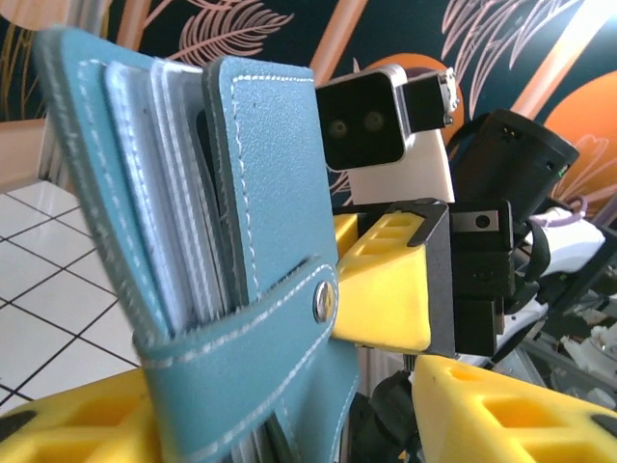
**Relative to the spot at column 413, row 326, how far back does the spot at column 524, row 216 sit?**
10.9 centimetres

**Relative to the spot at column 337, row 155, how far back does the spot at column 388, row 57 sit?**
47.0 centimetres

**Relative to the spot at column 554, row 158, how far back does the spot at column 401, row 444 sit?**
27.4 centimetres

